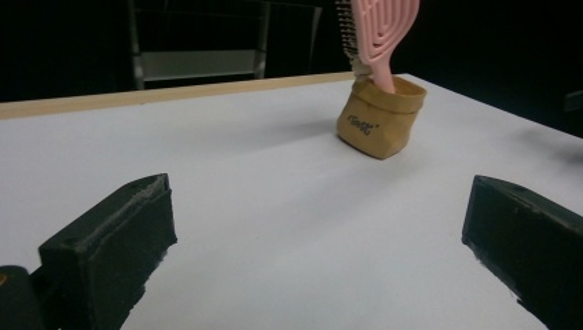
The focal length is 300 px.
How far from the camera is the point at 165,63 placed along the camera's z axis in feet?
5.262

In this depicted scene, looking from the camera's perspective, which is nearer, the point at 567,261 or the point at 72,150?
the point at 567,261

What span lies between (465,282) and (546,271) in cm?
17.1

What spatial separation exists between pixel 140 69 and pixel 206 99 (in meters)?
1.347

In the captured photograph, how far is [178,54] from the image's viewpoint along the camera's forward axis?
1.617 meters

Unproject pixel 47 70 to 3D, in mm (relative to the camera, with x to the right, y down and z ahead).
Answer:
(-951, -368, 1153)

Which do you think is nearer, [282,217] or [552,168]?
[282,217]

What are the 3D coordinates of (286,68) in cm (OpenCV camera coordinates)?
(-3.8, -75.4, 231.4)

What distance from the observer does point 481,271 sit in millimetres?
223

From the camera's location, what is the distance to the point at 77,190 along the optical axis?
0.748 feet

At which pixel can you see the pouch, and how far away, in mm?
[380, 117], 314 mm

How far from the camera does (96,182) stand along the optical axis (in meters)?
0.239

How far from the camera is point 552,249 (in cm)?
6.6

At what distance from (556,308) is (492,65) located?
1363mm

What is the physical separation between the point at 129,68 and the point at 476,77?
1.571m

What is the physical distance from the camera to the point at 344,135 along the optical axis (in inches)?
13.91

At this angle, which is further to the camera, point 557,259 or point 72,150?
point 72,150

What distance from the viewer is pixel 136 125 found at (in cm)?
32.0

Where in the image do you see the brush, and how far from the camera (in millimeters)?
(378, 35), 268 millimeters
